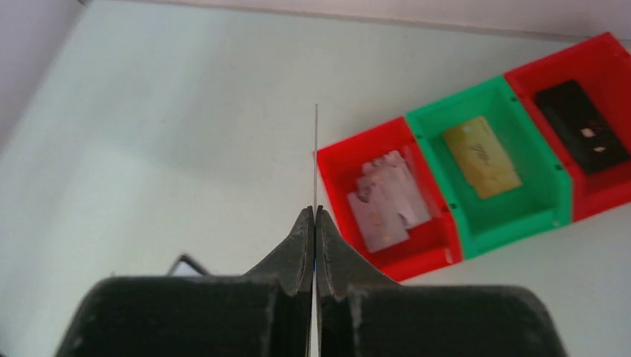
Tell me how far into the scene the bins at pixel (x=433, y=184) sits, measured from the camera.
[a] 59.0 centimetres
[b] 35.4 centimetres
b
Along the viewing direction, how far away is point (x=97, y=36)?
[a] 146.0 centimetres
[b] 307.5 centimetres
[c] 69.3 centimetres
c
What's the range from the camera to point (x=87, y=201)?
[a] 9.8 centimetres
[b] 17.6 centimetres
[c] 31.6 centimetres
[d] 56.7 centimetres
d
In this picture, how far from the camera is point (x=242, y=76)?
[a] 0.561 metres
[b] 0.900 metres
a
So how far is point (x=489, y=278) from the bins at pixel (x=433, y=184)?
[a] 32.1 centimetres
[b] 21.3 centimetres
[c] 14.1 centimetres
c
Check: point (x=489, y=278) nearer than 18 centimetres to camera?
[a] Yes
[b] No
b
